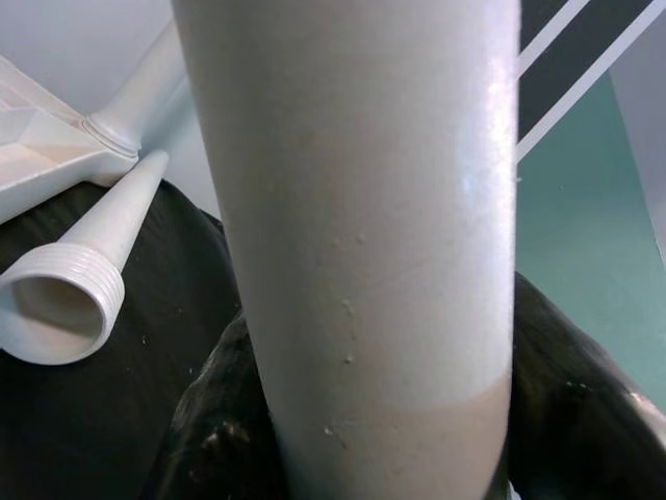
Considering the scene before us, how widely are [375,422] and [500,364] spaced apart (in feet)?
0.060

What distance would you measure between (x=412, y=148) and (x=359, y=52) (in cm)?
1.2

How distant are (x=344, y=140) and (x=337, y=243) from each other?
1.2 centimetres

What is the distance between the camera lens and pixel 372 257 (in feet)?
0.163

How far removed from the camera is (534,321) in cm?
6.2

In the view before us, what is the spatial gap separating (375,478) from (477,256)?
31mm

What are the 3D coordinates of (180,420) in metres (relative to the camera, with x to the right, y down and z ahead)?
(-0.021, 0.024, 0.057)

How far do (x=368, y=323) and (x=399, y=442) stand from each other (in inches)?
0.63

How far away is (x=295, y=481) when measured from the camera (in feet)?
0.198

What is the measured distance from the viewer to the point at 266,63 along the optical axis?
0.049 m

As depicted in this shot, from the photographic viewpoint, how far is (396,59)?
0.047 meters

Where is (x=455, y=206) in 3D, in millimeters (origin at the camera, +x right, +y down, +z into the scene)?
(15, -4, 51)

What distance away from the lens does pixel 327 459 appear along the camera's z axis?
55 mm

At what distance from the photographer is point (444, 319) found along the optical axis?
0.167 feet

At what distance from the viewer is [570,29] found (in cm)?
40.1

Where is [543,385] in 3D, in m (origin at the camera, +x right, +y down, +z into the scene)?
(0.028, 0.019, 0.055)

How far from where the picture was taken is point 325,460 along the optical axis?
0.055 metres
